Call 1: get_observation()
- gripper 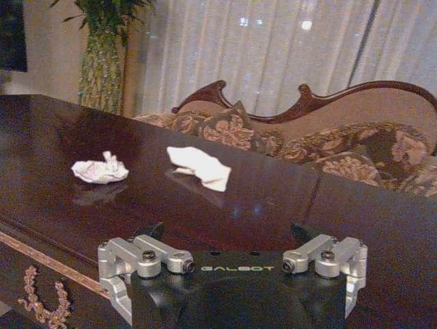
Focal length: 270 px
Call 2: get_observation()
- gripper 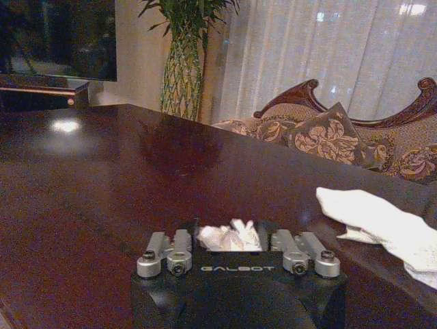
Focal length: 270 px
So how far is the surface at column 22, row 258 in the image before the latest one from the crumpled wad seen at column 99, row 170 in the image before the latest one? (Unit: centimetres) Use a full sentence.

The straight-line distance between the surface at column 22, row 258 in the image before the latest one and the crumpled wad seen at column 99, row 170 in the image before the latest one is 13 cm.

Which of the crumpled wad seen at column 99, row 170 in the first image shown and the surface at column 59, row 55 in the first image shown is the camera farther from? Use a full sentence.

Between the crumpled wad seen at column 99, row 170 in the first image shown and the surface at column 59, row 55 in the first image shown, the more distant from the lens is the surface at column 59, row 55 in the first image shown.

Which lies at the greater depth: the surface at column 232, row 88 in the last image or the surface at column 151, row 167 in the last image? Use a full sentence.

From the camera's viewpoint, the farther of the surface at column 232, row 88 in the last image and the surface at column 151, row 167 in the last image is the surface at column 232, row 88 in the last image.

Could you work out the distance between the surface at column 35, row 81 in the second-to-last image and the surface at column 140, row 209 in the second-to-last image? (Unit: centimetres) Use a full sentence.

From the surface at column 35, row 81 in the second-to-last image to the surface at column 140, row 209 in the second-to-last image it is 278 cm.

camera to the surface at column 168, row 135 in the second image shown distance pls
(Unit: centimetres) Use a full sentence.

Relative to the camera, the surface at column 168, row 135 in the second image shown sits at a depth of 51 cm.

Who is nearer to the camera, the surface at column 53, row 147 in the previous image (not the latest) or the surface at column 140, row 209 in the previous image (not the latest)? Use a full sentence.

Measured from the camera, the closer of the surface at column 53, row 147 in the previous image (not the latest) and the surface at column 140, row 209 in the previous image (not the latest) is the surface at column 140, row 209 in the previous image (not the latest).

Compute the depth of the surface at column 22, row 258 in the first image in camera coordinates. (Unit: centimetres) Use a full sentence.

The distance between the lens and the surface at column 22, row 258 in the first image is 28 cm.

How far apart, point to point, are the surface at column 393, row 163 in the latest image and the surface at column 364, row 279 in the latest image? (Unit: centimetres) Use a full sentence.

The distance from the surface at column 393, row 163 in the latest image to the surface at column 364, row 279 in the latest image is 132 cm.

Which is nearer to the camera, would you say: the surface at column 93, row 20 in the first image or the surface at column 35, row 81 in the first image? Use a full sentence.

From the camera's viewpoint, the closer of the surface at column 93, row 20 in the first image and the surface at column 35, row 81 in the first image is the surface at column 93, row 20 in the first image.

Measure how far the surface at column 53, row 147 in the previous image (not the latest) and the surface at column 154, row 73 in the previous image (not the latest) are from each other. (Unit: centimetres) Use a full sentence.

Measured point to point, the surface at column 53, row 147 in the previous image (not the latest) and the surface at column 154, row 73 in the previous image (not the latest) are 247 cm apart.

